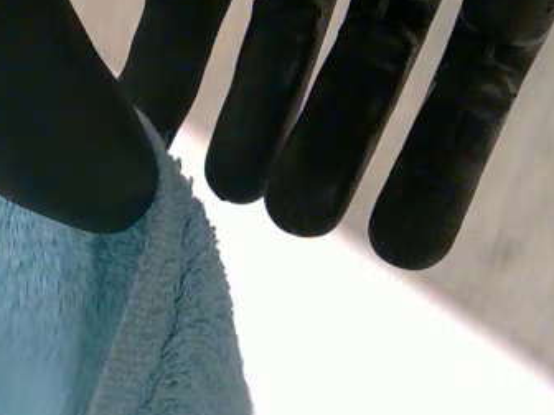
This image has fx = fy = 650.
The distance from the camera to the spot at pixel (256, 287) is 0.501 m.
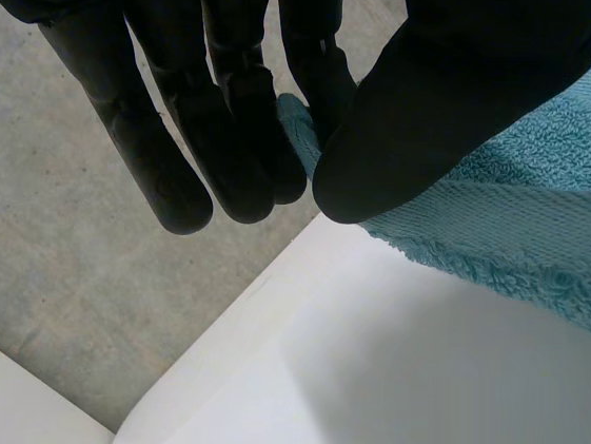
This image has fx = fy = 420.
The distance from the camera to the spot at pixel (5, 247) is 0.431 m.
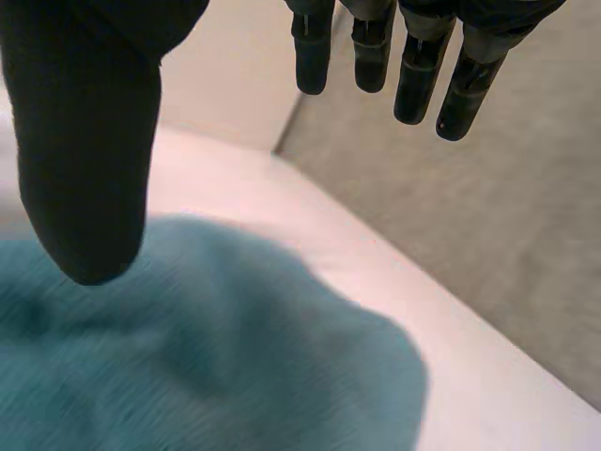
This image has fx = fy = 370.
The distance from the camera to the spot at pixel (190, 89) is 0.703 m.
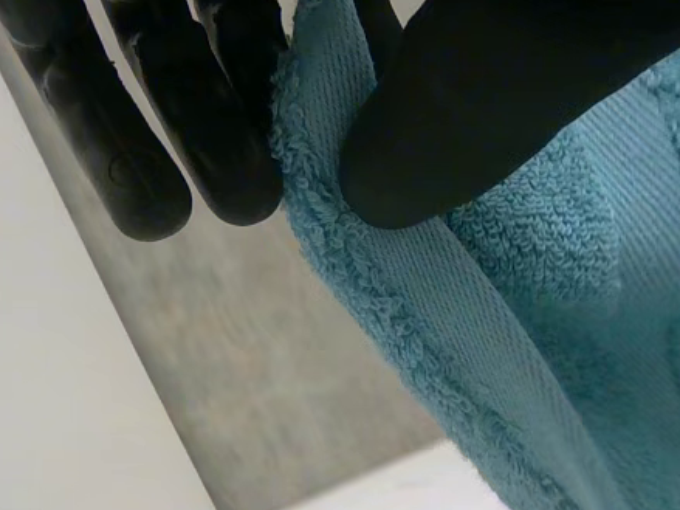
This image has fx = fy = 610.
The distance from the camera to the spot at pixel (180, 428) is 0.704 m.
